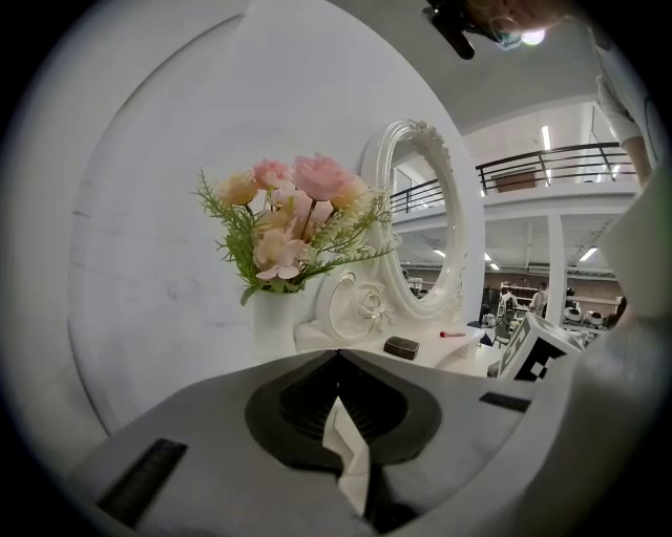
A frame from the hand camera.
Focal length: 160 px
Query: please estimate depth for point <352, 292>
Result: 0.299 m
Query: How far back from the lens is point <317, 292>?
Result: 0.293 m
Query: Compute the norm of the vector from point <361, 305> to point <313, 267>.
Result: 0.172 m
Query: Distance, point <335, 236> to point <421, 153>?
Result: 0.632 m
